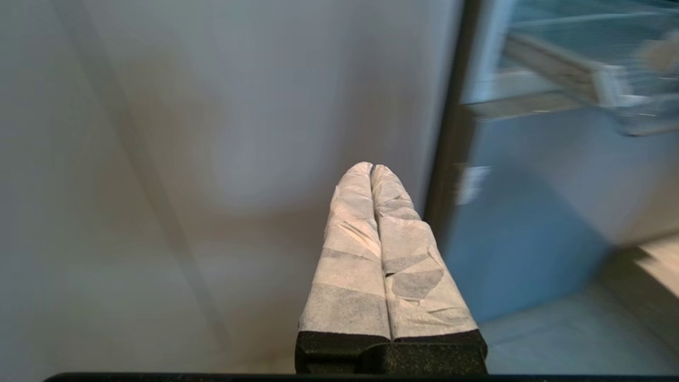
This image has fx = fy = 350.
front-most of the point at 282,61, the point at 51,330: the point at 282,61
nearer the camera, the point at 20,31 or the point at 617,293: the point at 20,31
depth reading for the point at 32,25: 416 mm
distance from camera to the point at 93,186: 568 mm
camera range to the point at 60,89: 466 mm
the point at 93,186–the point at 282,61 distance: 370 mm
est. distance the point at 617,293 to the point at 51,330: 1682 mm
